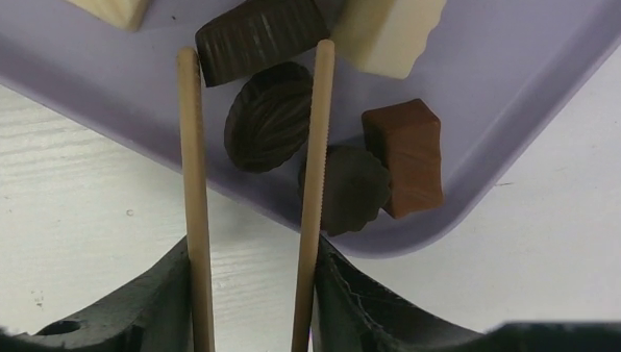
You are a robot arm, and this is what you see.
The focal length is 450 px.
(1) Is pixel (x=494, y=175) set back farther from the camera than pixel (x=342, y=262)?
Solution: Yes
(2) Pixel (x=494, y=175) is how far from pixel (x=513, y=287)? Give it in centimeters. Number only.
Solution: 6.9
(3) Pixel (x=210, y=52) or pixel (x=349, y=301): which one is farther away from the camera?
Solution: pixel (x=210, y=52)
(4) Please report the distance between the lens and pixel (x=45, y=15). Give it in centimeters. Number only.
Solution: 11.6
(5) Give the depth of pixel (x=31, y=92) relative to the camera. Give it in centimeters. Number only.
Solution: 11.3
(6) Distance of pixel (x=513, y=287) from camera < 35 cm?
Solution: Yes
